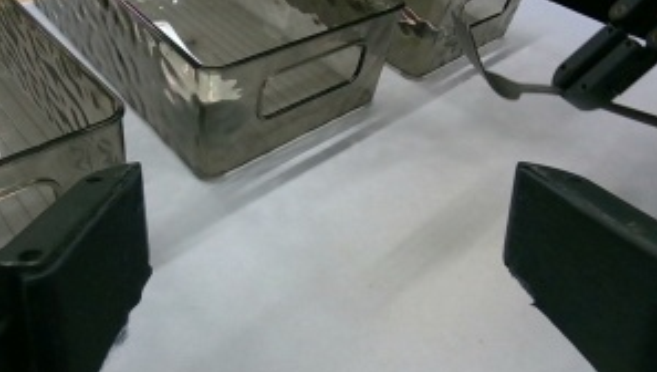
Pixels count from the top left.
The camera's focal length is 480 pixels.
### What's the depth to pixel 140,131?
286 mm from the camera.

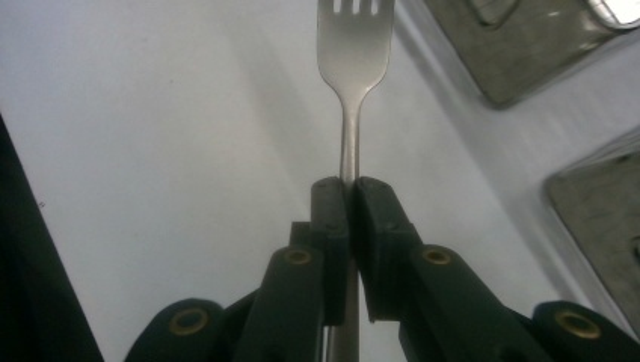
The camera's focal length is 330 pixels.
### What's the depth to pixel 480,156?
182 mm from the camera.

